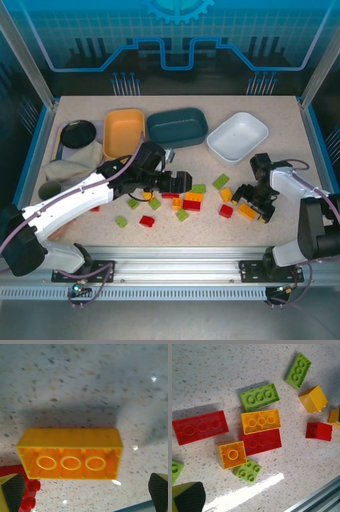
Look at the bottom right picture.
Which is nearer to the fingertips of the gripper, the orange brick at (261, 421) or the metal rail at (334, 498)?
The orange brick.
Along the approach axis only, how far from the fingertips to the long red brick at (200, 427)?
12.3 cm.
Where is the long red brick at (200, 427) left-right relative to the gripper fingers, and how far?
Left by 10.7 cm.
